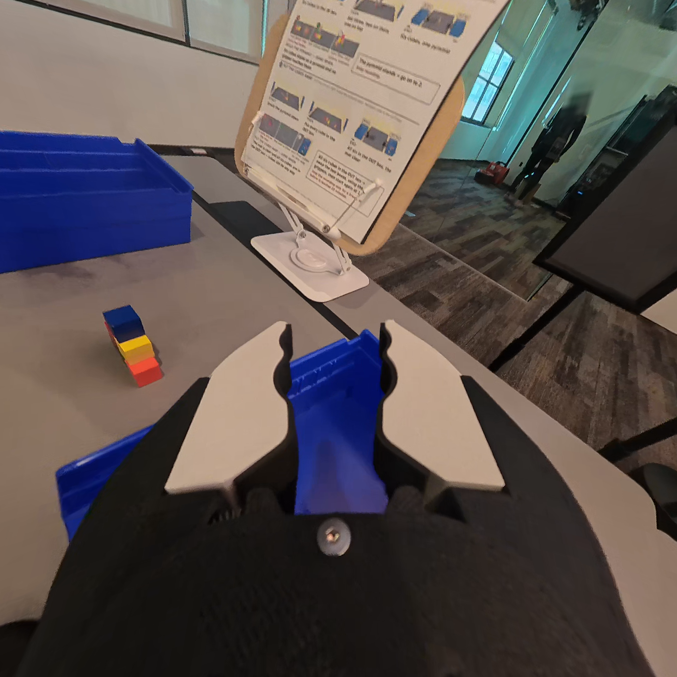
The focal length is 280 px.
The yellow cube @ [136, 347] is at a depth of 12 inches.
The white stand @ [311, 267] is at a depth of 22 inches.
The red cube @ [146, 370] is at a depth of 12 inches.
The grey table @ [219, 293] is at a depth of 18 inches.
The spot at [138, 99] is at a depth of 89 inches.
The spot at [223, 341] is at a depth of 16 inches.
